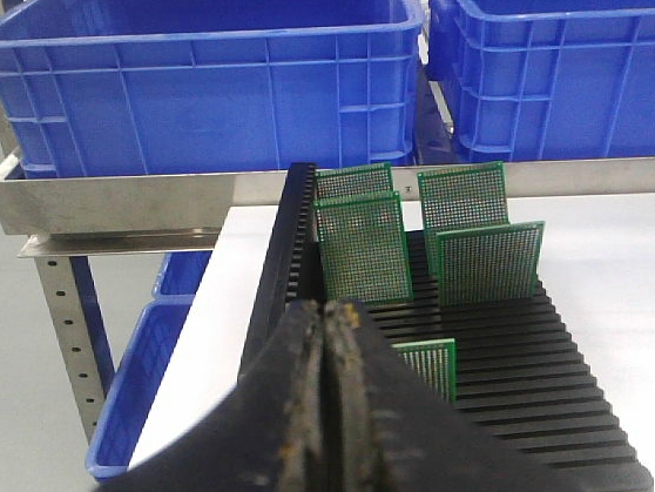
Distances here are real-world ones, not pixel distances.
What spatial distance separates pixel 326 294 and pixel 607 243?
0.262 meters

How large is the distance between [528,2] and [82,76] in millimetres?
588

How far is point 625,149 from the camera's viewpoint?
57.9cm

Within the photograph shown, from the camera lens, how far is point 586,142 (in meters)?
0.575

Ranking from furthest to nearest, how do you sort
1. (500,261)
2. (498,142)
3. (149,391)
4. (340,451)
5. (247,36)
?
(149,391) > (498,142) > (247,36) > (500,261) > (340,451)

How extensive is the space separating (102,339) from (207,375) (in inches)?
22.37

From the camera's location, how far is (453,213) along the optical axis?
1.357ft

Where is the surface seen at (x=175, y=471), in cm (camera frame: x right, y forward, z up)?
(-1.5, 6.1, -2.3)

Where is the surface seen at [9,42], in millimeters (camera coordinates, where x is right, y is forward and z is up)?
(-282, 501, 180)

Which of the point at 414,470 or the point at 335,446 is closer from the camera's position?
the point at 414,470

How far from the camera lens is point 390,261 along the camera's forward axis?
0.397m

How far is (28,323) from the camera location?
1678 millimetres

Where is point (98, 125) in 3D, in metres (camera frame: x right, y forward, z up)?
(-0.226, 0.560, 0.119)

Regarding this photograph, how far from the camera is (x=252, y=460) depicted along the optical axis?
0.064m

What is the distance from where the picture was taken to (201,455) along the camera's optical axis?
0.065 meters

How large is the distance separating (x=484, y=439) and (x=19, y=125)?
0.602 metres

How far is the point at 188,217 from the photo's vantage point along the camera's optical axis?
61.3cm

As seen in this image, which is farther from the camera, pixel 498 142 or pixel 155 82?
pixel 498 142

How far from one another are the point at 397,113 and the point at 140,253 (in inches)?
12.62

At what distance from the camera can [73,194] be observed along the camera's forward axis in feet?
1.955

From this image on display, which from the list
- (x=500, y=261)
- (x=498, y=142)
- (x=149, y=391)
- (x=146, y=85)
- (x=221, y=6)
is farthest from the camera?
(x=149, y=391)

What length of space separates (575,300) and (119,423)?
69.3 cm

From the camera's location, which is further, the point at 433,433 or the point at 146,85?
the point at 146,85
